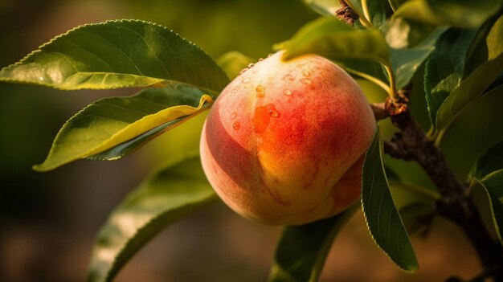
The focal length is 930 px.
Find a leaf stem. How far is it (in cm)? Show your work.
Pixel: (417, 190)
Edges: (390, 182), (440, 197)
Size in the image = √((440 - 390)² + (197 - 182)²) = 52 px
Physical size ≈ 2.5 cm
Distance from the camera = focal length × physical size / size in the image = 930 × 2.5 / 52 = 44.7 cm
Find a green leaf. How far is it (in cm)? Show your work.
Pixel: (124, 122)
Edges: (34, 167), (214, 93)
Size in the image = √((214 - 34)² + (167 - 93)²) = 195 px
Physical size ≈ 7.7 cm
Distance from the camera = focal length × physical size / size in the image = 930 × 7.7 / 195 = 36.7 cm
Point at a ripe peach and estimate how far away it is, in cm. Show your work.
Pixel: (288, 140)
Edges: (226, 202), (350, 77)
Size in the image = √((350 - 226)² + (202 - 77)²) = 176 px
Physical size ≈ 6.8 cm
Distance from the camera = focal length × physical size / size in the image = 930 × 6.8 / 176 = 35.9 cm
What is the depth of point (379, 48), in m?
0.335
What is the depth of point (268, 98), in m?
0.357
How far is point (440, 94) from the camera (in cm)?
39.8
